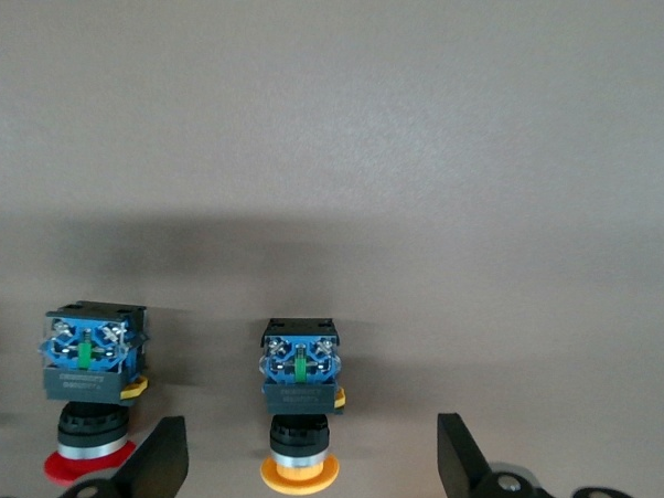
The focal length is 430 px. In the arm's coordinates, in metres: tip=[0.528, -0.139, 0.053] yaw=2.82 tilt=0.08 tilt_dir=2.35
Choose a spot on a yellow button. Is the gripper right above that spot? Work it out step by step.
Yellow button: at (301, 410)
Where the gripper would land: (310, 385)
Gap right in the image ≈ -0.003 m
Gap up in the image ≈ -0.012 m
Image right, in the arm's axes = (cos(yaw), sin(yaw)) = (cos(2.82), sin(2.82)) = (-0.949, 0.316)
Image up, in the arm's axes = (-sin(yaw), cos(yaw)) = (-0.316, -0.949)
Move = gap right × image right + gap up × image up = -0.003 × (-0.949, 0.316) + (-0.012) × (-0.316, -0.949) = (0.007, 0.010) m
New position = tip + move = (0.528, -0.139) + (0.007, 0.010) = (0.535, -0.129) m
Distance to move = √(0.007² + 0.010²) = 0.012 m
Lined up (within 0.02 m)? 0.012 < 0.02, so yes
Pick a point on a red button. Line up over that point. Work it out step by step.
Red button: at (89, 399)
Where the gripper would land: (310, 385)
Gap right in the image ≈ -0.097 m
Gap up in the image ≈ -0.002 m
Image right, in the arm's axes = (cos(yaw), sin(yaw)) = (cos(2.82), sin(2.82)) = (-0.949, 0.316)
Image up, in the arm's axes = (-sin(yaw), cos(yaw)) = (-0.316, -0.949)
Move = gap right × image right + gap up × image up = -0.097 × (-0.949, 0.316) + (-0.002) × (-0.316, -0.949) = (0.093, -0.029) m
New position = tip + move = (0.528, -0.139) + (0.093, -0.029) = (0.621, -0.168) m
Distance to move = √(0.093² + (-0.029)²) = 0.097 m
Lined up before moving (within 0.02 m)? 0.097 ≥ 0.02, so no
